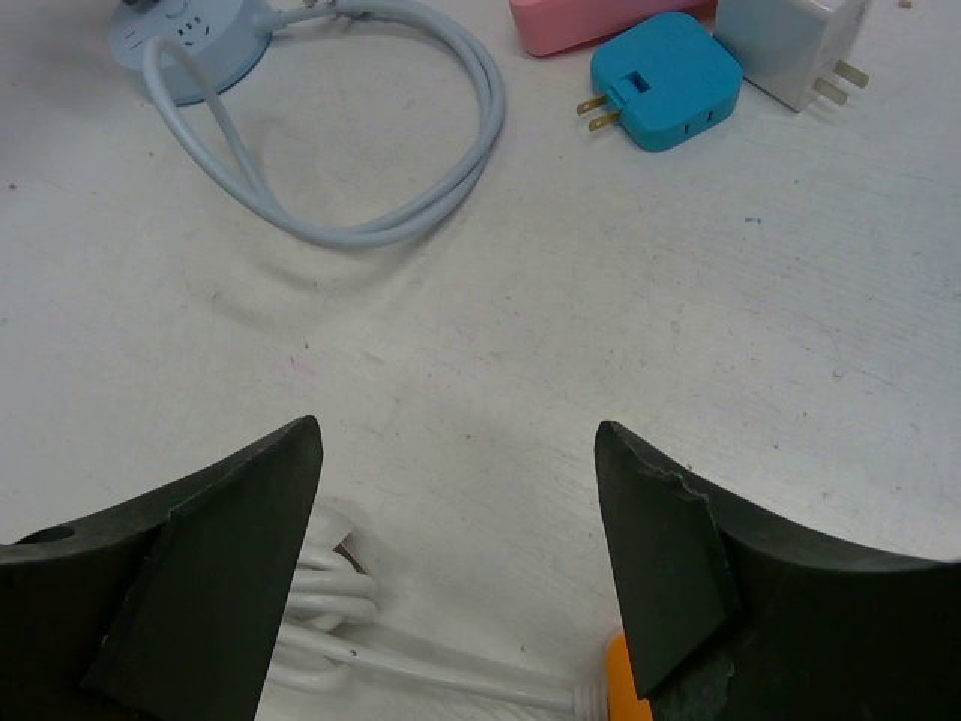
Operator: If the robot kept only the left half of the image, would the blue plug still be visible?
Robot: no
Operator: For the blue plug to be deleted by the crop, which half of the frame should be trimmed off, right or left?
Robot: right
